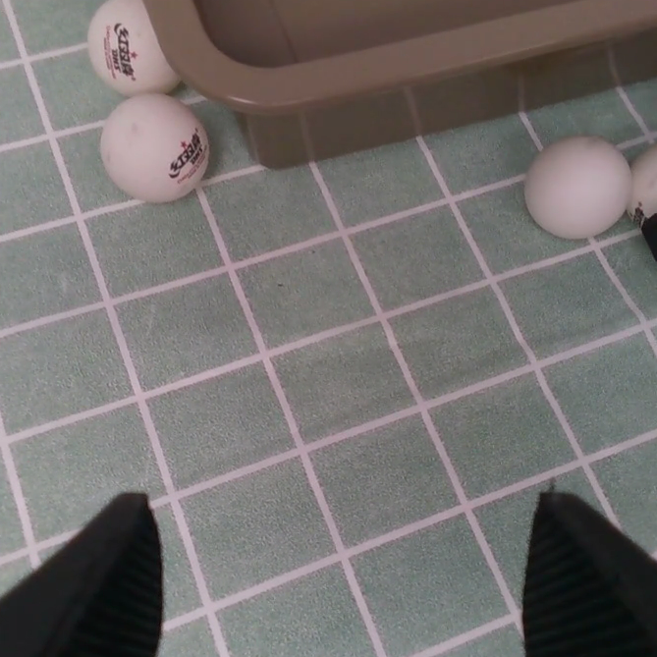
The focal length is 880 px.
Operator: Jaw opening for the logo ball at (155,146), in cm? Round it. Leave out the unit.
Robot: 4
